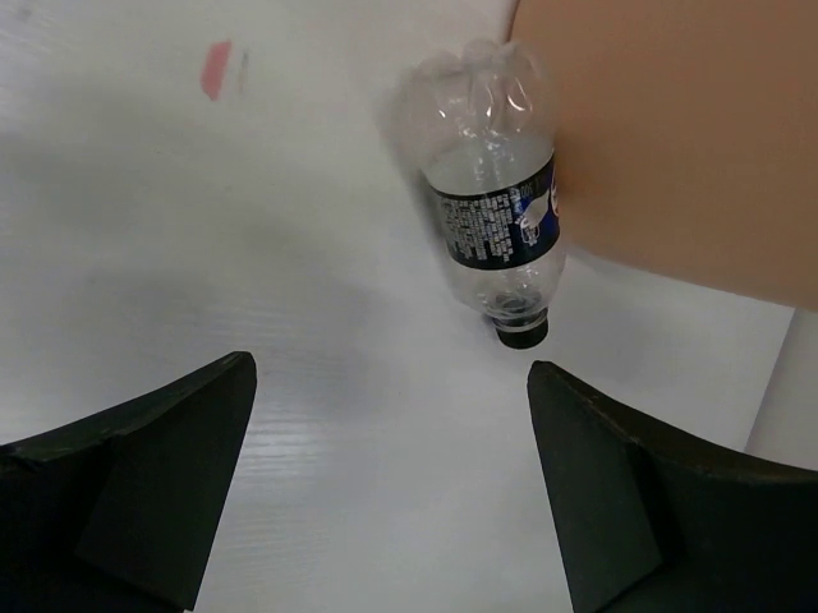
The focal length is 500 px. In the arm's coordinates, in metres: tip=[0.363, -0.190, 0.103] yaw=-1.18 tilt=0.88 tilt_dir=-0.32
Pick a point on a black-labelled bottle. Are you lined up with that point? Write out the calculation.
Black-labelled bottle: pixel (478, 111)
Spot straight below the gripper: (269, 308)
Offset right in the picture ~ 0.066 m
Offset up in the picture ~ 0.079 m
Picture right, in the arm's axes = (cos(yaw), sin(yaw)) = (cos(-1.18), sin(-1.18)) = (0.381, -0.925)
Picture up, in the arm's axes = (-sin(yaw), cos(yaw)) = (0.925, 0.381)
Move = offset right * picture right + offset up * picture up = 0.066 * (0.381, -0.925) + 0.079 * (0.925, 0.381) = (0.098, -0.031) m
Goal = tip + move = (0.363, -0.190) + (0.098, -0.031) = (0.461, -0.221) m
Distance to move = sqrt(0.098**2 + (-0.031)**2) = 0.103 m
Lined up (within 0.02 m)? 0.103 >= 0.02, so no
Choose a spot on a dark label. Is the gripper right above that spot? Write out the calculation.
Dark label: pixel (499, 230)
Spot straight below the gripper: (269, 308)
Offset right in the picture ~ 0.085 m
Offset up in the picture ~ 0.032 m
Picture right, in the arm's axes = (cos(yaw), sin(yaw)) = (cos(-1.18), sin(-1.18)) = (0.381, -0.925)
Picture up, in the arm's axes = (-sin(yaw), cos(yaw)) = (0.925, 0.381)
Move = offset right * picture right + offset up * picture up = 0.085 * (0.381, -0.925) + 0.032 * (0.925, 0.381) = (0.062, -0.066) m
Goal = tip + move = (0.363, -0.190) + (0.062, -0.066) = (0.425, -0.256) m
Distance to move = sqrt(0.062**2 + (-0.066)**2) = 0.091 m
Lined up (within 0.02 m)? 0.091 >= 0.02, so no
